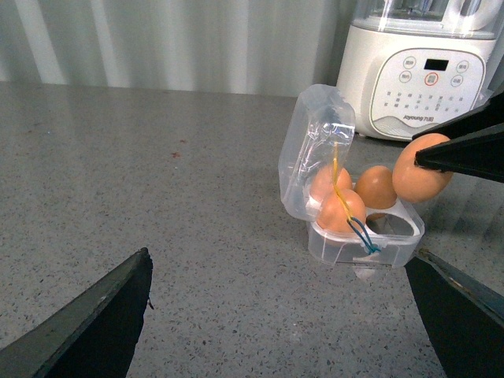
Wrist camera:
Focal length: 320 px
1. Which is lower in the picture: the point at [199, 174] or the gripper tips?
the gripper tips
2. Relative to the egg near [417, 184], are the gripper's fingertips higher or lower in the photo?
lower
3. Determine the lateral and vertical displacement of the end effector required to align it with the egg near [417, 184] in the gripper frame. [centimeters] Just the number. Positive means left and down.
(-11.7, 4.3)
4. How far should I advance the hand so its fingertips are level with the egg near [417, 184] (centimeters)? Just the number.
13.0
